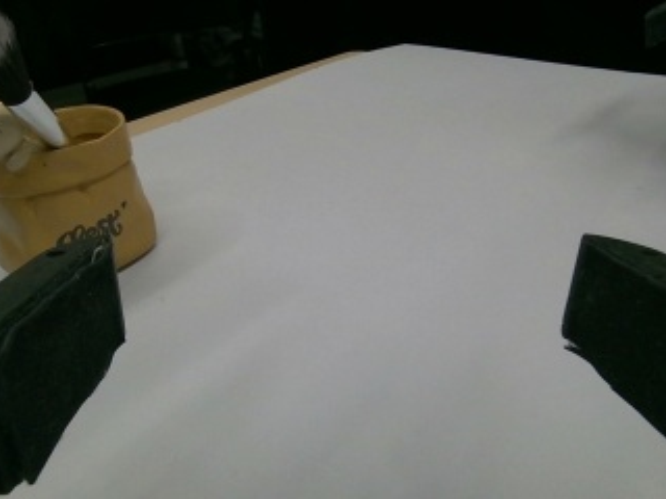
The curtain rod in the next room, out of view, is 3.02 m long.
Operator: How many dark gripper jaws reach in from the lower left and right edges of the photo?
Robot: Two
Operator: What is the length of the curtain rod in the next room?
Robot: The curtain rod is 3.02 m long.
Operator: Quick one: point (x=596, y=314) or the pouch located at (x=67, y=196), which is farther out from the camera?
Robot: the pouch located at (x=67, y=196)
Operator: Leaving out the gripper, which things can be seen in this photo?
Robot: There is a tan sack-shaped pot with writing on it, a brush standing in the pot, and a large white surface with a light brown edge.
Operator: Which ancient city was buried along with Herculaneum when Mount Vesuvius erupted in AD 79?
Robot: Pompeii was buried along with Herculaneum in that eruption.
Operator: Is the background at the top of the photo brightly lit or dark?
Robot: Very dark
